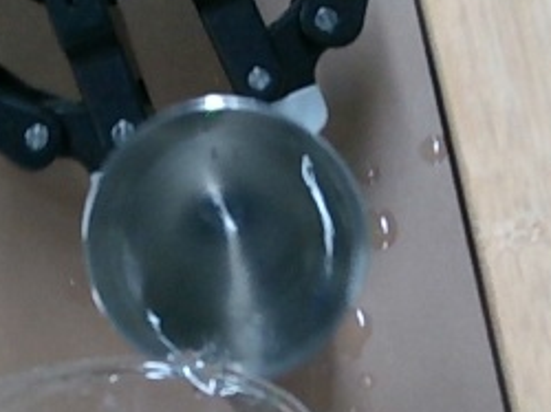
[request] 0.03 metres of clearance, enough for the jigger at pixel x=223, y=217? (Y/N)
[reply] N
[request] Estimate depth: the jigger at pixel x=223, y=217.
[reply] 0.16 metres
